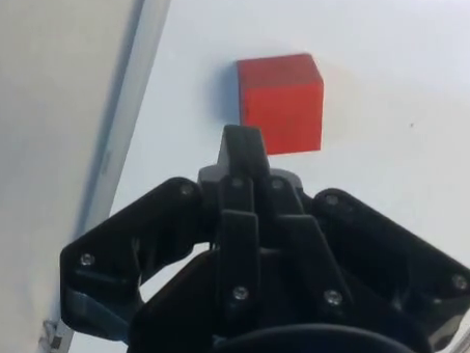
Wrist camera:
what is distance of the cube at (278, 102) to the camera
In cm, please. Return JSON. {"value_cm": 39.7}
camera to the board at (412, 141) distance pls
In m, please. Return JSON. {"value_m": 0.477}
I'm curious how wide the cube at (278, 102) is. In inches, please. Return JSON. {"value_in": 2.0}
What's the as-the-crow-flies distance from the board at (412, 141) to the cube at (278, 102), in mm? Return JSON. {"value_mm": 140}
